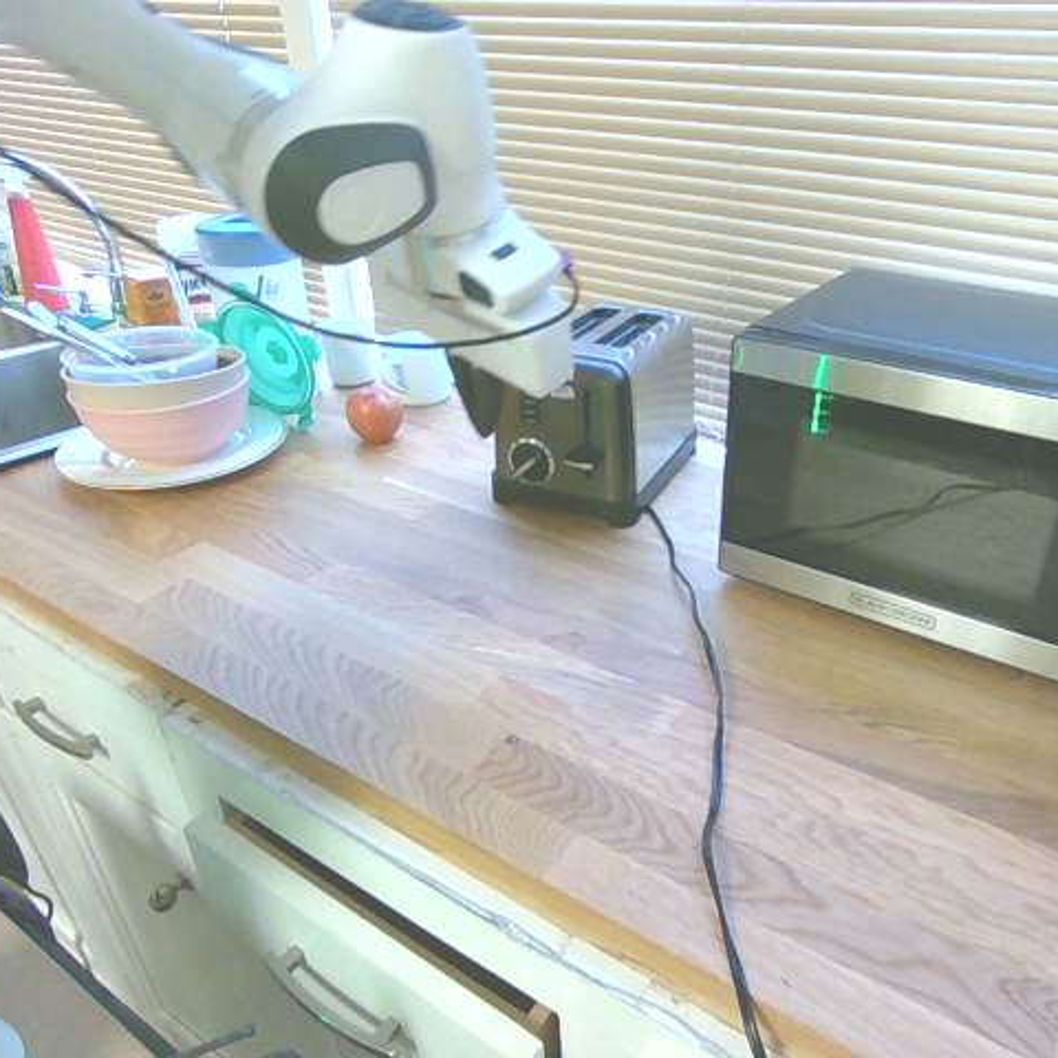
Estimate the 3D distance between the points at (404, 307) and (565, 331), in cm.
15.9
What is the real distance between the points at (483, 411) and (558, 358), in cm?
12.7
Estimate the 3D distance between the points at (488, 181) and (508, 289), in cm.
7.4
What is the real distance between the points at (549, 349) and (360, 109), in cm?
19.9
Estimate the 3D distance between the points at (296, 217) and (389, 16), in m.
0.129
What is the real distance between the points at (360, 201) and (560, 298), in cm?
16.3
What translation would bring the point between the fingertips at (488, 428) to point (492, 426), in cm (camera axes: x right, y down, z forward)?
0.6, -0.1, -1.1
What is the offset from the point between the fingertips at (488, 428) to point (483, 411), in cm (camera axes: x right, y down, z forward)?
0.2, -1.1, -3.5
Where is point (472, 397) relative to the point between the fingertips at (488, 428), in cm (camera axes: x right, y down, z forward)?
-0.7, -2.2, -3.7
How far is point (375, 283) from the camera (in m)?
0.725
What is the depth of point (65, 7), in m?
0.467
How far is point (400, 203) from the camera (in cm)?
53.9
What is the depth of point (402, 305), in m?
0.720
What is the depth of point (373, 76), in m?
0.513
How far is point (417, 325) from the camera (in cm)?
72.3
